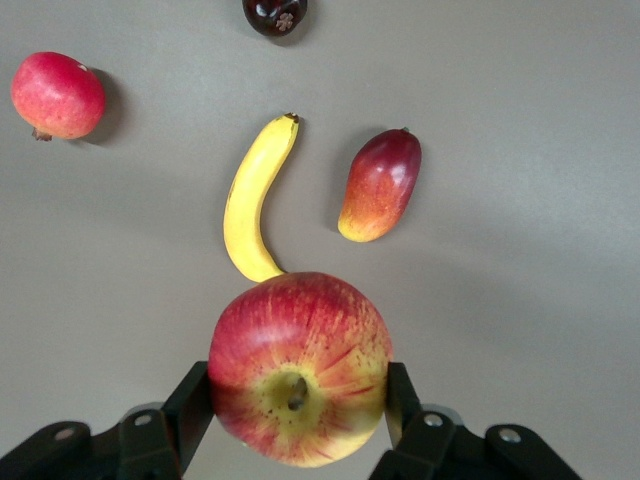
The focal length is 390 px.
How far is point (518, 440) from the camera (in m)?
0.10
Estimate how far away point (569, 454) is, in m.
0.50
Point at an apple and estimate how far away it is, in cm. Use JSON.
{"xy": [301, 354], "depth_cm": 12.8}
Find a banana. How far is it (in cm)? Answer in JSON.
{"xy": [267, 154], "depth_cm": 38.9}
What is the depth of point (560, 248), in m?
0.43
